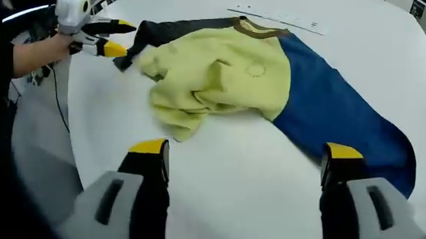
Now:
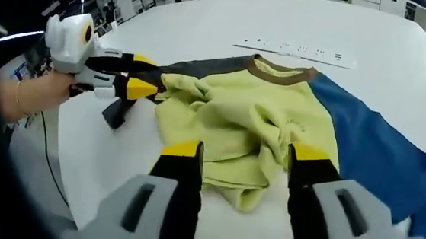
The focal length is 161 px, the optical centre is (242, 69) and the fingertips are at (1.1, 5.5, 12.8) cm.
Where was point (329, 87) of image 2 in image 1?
[295, 44]
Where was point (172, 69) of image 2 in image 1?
[175, 25]
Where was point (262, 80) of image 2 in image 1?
[242, 34]
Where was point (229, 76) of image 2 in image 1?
[216, 30]
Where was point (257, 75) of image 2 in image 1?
[239, 31]
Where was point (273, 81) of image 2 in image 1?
[251, 35]
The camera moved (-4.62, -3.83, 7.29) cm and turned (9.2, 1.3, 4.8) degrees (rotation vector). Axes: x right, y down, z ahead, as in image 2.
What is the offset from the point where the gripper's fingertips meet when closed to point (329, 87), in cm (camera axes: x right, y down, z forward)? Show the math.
In image 1: (295, 44)
Lens distortion: too large to triangulate
Depth by eye ≈ 23.4 cm
Right of the camera ≈ 14.3 cm
Down from the camera ≈ 3.0 cm
From the fingertips = (right, down, depth) - fingertips = (14.3, 3.0, 23.4) - (1.1, 5.5, 12.8) = (13.2, -2.5, 10.6) cm
Between the fingers? no
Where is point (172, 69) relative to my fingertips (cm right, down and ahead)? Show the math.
In image 1: (175, 25)
Lens distortion: too large to triangulate
Depth by eye ≈ 33.1 cm
Right of the camera ≈ -15.3 cm
Down from the camera ≈ 0.1 cm
From the fingertips = (right, down, depth) - fingertips = (-15.3, 0.1, 33.1) - (1.1, 5.5, 12.8) = (-16.4, -5.4, 20.3) cm
Between the fingers? no
